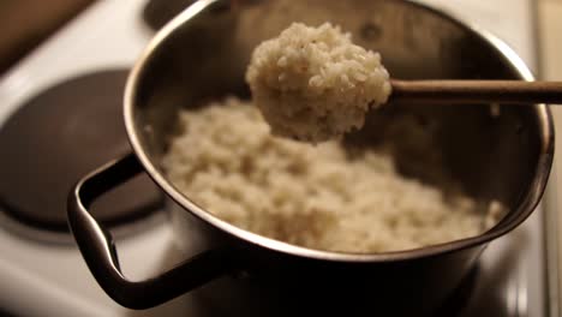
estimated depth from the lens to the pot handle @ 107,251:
36.8 cm
